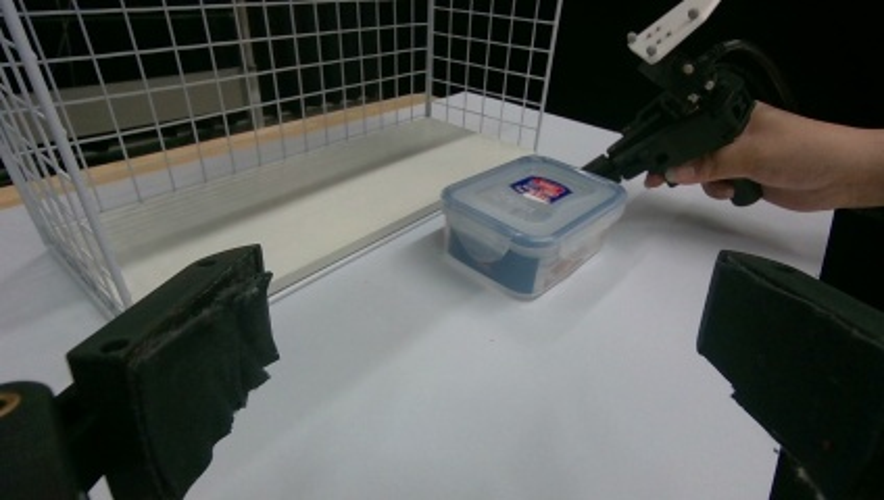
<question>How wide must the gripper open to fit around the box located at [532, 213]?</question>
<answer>12.1 cm</answer>
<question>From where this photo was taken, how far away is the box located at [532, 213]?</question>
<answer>29.5 cm</answer>
